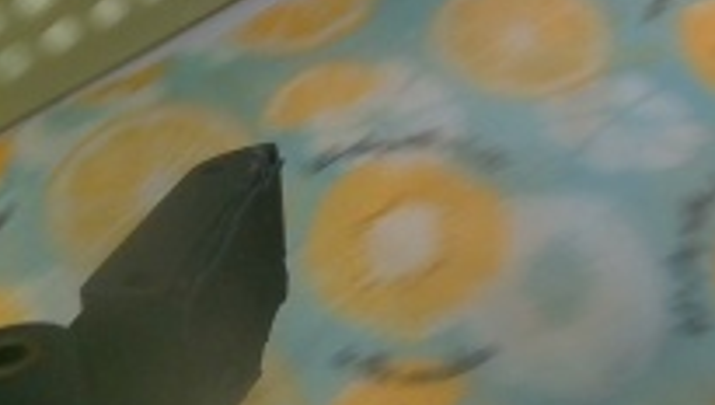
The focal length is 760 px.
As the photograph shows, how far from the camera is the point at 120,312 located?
7.2 centimetres

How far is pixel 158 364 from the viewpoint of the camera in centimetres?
7.3

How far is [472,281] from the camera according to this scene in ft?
0.608

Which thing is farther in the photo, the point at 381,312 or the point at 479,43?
the point at 479,43

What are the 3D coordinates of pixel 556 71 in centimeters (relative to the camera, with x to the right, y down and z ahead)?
(5.8, -3.8, 21.3)

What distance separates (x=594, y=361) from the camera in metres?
0.170

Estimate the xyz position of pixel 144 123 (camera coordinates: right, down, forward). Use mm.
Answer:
(-59, -23, 223)

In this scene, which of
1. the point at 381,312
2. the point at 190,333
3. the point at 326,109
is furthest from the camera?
the point at 326,109

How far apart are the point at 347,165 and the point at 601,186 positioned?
2.69 inches

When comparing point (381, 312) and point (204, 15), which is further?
point (204, 15)

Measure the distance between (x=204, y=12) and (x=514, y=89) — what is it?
102 millimetres

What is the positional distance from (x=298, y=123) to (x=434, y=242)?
0.055 m

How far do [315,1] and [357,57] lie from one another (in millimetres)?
27

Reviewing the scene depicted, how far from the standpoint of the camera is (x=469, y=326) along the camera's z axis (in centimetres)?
18.0

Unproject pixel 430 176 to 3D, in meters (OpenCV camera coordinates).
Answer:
(0.020, -0.007, 0.202)

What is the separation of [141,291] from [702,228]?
0.152m

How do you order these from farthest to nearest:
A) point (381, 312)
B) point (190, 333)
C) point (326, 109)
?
1. point (326, 109)
2. point (381, 312)
3. point (190, 333)

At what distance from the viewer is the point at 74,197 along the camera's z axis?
214mm

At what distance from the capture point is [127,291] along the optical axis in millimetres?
72

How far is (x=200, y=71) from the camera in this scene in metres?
0.231

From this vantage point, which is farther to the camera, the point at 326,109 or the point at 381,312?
the point at 326,109

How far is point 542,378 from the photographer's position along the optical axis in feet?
0.560
